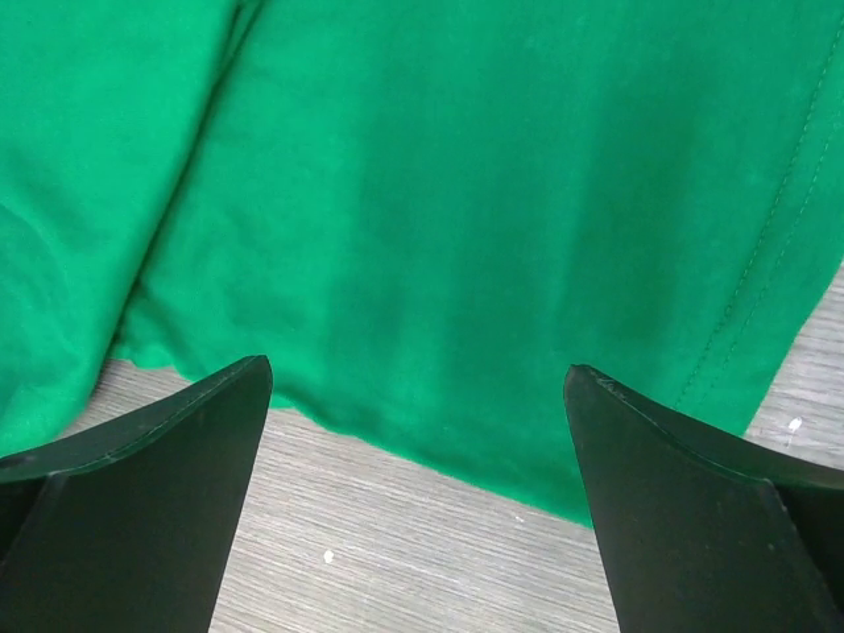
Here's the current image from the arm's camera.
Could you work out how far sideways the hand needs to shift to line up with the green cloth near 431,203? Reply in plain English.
Should be 0.5 centimetres right.
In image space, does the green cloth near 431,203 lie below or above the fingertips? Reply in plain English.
The green cloth near 431,203 appears above the fingertips in the photo.
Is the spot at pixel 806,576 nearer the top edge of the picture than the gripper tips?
No.
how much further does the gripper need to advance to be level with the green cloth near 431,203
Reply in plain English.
Approx. 5.3 centimetres.
